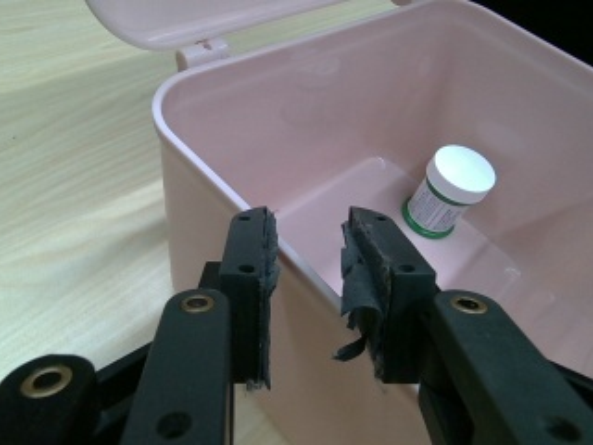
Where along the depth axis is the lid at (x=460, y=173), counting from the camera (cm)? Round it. It's 25 centimetres away.
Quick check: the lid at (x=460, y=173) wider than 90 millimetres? No
